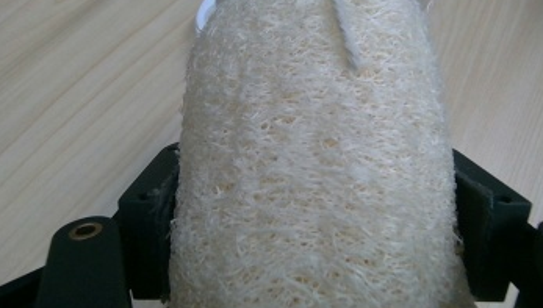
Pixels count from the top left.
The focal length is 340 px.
Q1. What is the distance between the spot at pixel (152, 136) and the spot at pixel (64, 77), measured point to point?
(A) 14 millimeters (B) 29 millimeters (C) 60 millimeters
A1. (C)

Q2. Compared with the spot at pixel (64, 77), is the spot at pixel (485, 27) closer to the camera?
(A) Yes (B) No
A2. (B)

Q3. Is the spot at pixel (152, 136) nearer to the point the photo was taken from than the spot at pixel (481, 32)?
(A) Yes (B) No
A3. (A)

Q4. How far from the camera would you say the spot at pixel (138, 42) is?
(A) 274 millimeters (B) 130 millimeters (C) 188 millimeters
A4. (C)

Q5. How far from the camera would you say the spot at pixel (13, 128) is?
(A) 774 millimeters (B) 166 millimeters (C) 358 millimeters (D) 77 millimeters
A5. (B)

Q6. For the log: distance between the spot at pixel (138, 42) and the spot at pixel (38, 99)?
(A) 35 millimeters (B) 58 millimeters
A6. (B)

